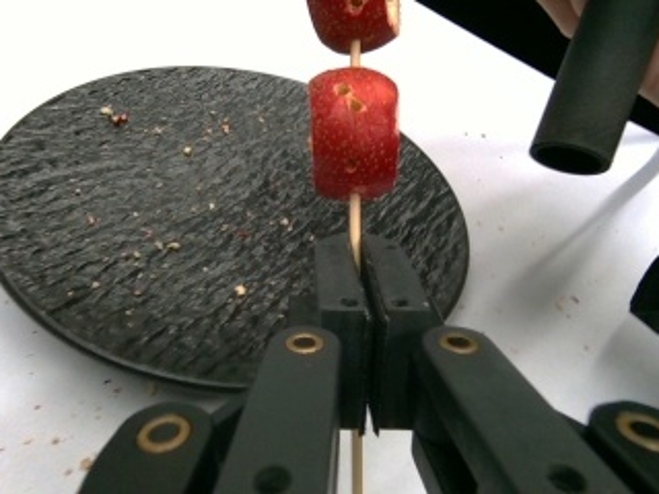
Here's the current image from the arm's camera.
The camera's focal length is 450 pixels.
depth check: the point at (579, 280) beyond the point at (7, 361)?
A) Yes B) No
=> A) Yes
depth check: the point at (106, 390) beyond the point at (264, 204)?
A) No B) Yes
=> A) No
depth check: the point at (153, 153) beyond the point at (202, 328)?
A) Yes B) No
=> A) Yes
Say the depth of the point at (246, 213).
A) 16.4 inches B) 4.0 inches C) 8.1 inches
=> C) 8.1 inches
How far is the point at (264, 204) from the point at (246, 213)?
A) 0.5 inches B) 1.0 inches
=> A) 0.5 inches
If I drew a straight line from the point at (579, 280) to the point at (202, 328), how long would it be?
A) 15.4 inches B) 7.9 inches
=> B) 7.9 inches
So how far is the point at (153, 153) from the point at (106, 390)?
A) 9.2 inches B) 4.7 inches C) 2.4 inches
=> B) 4.7 inches
